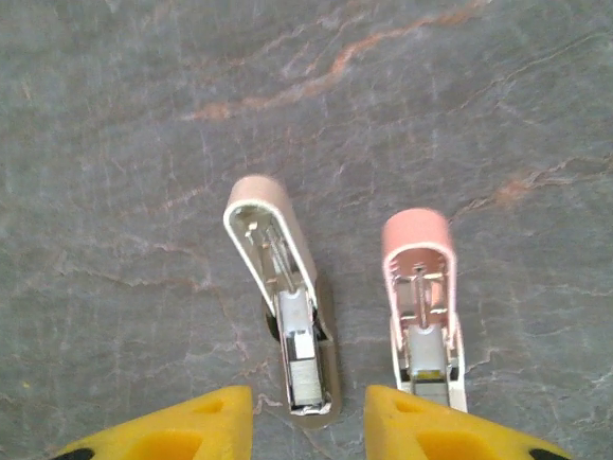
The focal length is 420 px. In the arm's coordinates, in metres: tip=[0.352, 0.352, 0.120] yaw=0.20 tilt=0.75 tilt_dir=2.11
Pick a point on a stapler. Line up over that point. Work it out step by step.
Stapler: at (295, 317)
Spot straight below the gripper: (375, 379)
Gap right in the image ~ -0.030 m
Gap up in the image ~ 0.027 m
Image right, in the arm's axes = (cos(yaw), sin(yaw)) = (cos(0.20), sin(0.20)) = (0.980, 0.199)
Image up, in the arm's axes = (-sin(yaw), cos(yaw)) = (-0.199, 0.980)
Move = gap right * image right + gap up * image up = -0.030 * (0.980, 0.199) + 0.027 * (-0.199, 0.980) = (-0.035, 0.020) m
Target = tip + move = (0.352, 0.352) + (-0.035, 0.020) = (0.317, 0.372) m
Distance to move = sqrt((-0.035)**2 + 0.020**2) = 0.040 m
Lined up already (within 0.02 m)? 0.040 >= 0.02, so no
